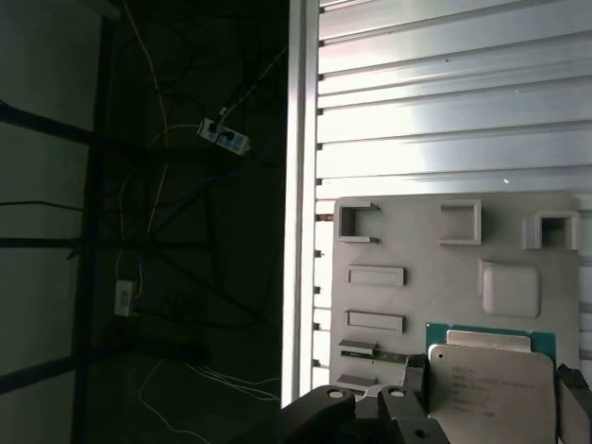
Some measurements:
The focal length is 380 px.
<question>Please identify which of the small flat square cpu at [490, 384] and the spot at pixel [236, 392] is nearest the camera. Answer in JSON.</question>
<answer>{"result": "small flat square cpu at [490, 384]"}</answer>
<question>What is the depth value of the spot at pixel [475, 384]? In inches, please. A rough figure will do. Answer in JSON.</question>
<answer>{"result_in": 6}</answer>
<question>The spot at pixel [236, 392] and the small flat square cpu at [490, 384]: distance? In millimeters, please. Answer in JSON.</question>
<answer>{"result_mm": 1323}</answer>
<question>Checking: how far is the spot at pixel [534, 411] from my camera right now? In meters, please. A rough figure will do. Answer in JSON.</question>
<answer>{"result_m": 0.13}</answer>
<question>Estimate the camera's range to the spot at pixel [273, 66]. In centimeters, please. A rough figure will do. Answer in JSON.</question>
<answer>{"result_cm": 136}</answer>
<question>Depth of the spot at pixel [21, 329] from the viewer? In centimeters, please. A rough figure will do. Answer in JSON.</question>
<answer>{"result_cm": 136}</answer>
